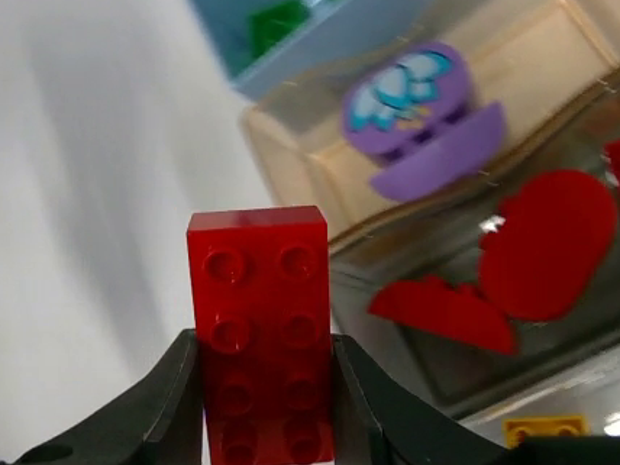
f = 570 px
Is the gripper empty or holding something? It is holding a red toy brick.
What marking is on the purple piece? It has a light blue and white design, with shapes like petals or feathers.
Compared with the spot at (21, 218), is the red brick seen at (257, 300) closer to the camera? Answer yes or no. yes
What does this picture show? A black gripper holds a red studded toy brick over a white surface, beside containers with purple and red toy pieces inside.
Tell me which of the spot at (176, 344) and the tan bin seen at (306, 191) sits nearer to the lens. spot at (176, 344)
